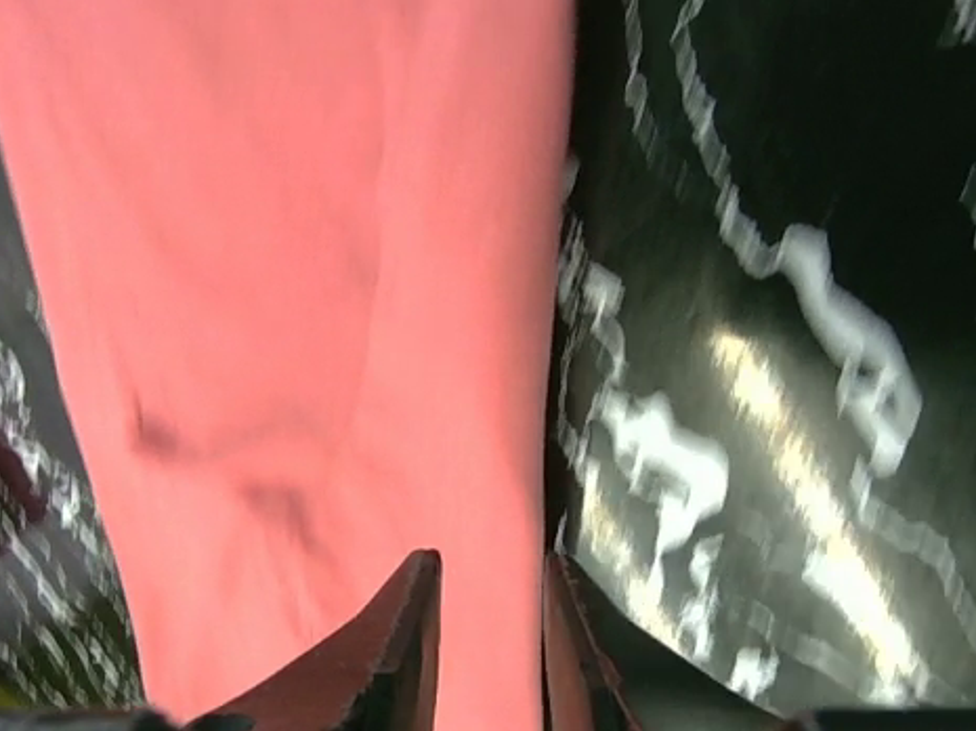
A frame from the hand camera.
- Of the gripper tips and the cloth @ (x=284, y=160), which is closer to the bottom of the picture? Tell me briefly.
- The gripper tips are nearer the bottom of the picture than the cloth @ (x=284, y=160).
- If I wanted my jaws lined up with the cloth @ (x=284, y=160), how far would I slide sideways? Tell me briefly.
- For the cloth @ (x=284, y=160): 5.9cm to the left.
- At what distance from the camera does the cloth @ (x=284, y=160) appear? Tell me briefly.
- 23.3cm or so.
